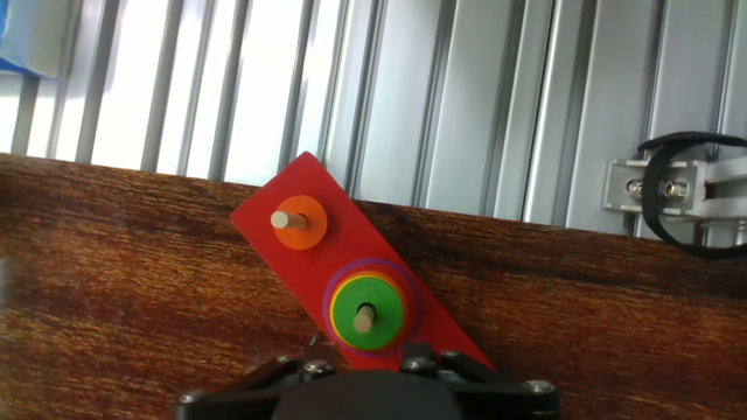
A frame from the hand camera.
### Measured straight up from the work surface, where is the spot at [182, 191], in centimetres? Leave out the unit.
0.0

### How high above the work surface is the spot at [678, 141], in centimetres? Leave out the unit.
2.2

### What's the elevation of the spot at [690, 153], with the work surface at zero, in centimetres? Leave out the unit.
1.7

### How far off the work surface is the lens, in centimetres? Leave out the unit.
30.5

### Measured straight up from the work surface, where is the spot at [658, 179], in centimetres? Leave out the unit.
3.0

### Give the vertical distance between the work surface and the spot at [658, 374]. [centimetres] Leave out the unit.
0.0

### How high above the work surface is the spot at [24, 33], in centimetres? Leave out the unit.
3.1

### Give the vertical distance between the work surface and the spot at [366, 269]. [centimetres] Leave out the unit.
3.0

